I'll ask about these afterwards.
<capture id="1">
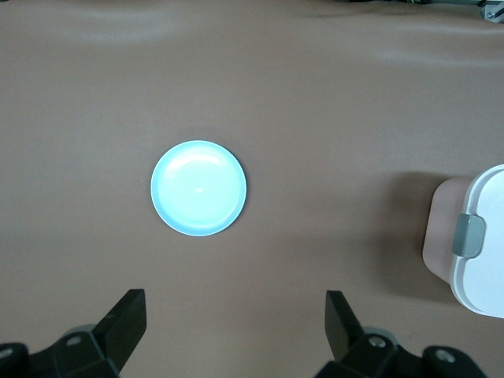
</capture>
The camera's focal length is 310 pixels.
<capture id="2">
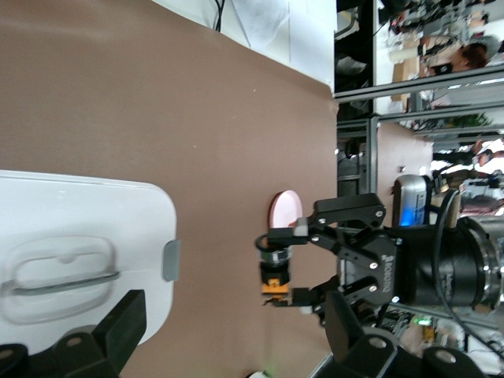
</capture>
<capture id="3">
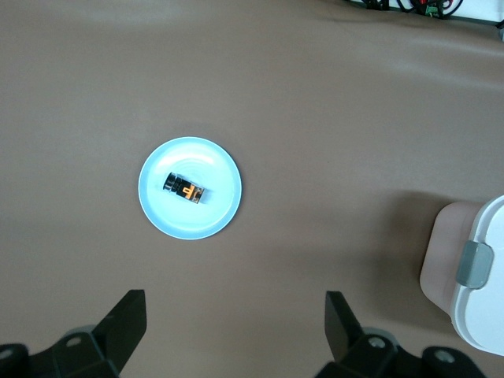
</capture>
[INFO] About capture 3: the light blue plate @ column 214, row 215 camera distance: 22.3 in
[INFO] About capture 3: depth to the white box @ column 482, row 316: 17.1 in
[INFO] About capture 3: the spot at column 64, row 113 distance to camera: 21.9 in
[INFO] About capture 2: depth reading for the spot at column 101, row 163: 21.2 in
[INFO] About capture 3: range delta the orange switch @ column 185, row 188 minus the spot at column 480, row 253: 4.0 in
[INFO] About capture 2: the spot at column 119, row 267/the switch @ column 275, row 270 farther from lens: The spot at column 119, row 267
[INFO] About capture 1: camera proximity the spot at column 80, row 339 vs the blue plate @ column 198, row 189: The spot at column 80, row 339
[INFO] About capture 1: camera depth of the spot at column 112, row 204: 24.1 in
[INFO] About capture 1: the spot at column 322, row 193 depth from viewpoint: 24.0 in
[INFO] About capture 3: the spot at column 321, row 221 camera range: 22.7 in
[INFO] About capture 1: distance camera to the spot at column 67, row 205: 24.0 in
